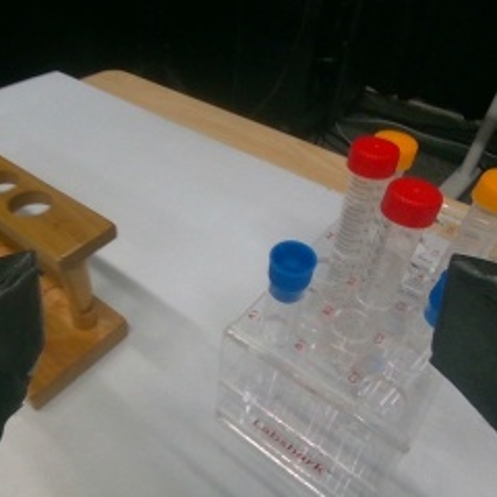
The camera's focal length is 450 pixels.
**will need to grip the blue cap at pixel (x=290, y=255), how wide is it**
about 0.015 meters

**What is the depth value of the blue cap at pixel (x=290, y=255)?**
about 0.159 meters

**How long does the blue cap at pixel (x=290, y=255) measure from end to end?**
about 0.022 meters

